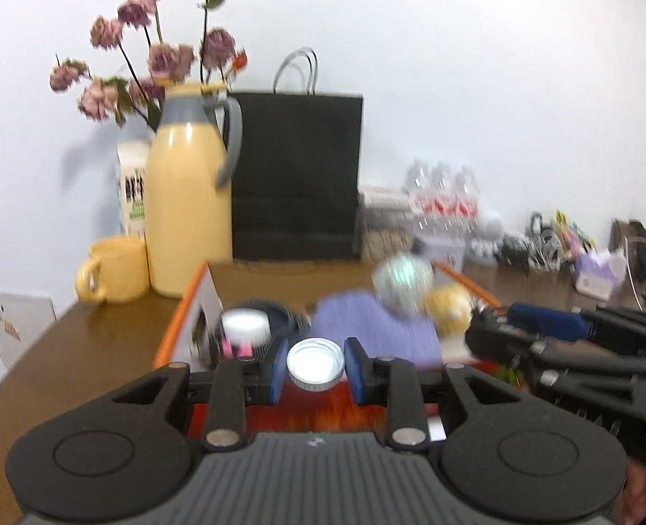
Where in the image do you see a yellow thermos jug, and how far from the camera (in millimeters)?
[187,211], 409 millimeters

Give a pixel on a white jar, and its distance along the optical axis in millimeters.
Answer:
[245, 325], 266 millimeters

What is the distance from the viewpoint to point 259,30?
54.3 cm

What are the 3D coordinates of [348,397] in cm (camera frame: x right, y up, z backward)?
(1.8, -9.4, -20.8)

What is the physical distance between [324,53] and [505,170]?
1.762 ft

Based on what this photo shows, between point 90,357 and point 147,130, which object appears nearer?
point 90,357

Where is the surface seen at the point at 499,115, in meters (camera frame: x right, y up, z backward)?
(0.456, 0.379, -0.665)

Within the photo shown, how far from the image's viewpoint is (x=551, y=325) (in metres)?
0.152

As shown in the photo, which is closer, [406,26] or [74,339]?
[74,339]

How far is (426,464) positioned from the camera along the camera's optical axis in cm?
5.0

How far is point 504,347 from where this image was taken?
15.2cm

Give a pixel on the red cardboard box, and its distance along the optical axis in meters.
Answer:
(179, 323), 0.240 meters

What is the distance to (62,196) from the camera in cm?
58.7

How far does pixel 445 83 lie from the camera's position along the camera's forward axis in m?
0.628

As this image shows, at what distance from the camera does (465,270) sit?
661mm

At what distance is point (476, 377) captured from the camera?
3.37 inches

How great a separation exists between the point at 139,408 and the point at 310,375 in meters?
0.080

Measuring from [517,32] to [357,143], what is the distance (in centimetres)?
64.5

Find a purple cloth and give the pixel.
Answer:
[374,327]

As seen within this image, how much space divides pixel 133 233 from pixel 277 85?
16.29 inches

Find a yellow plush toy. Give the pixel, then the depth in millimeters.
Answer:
(449, 308), 298 millimeters

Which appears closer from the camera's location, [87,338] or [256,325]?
[256,325]

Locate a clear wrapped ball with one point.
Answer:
(402, 275)
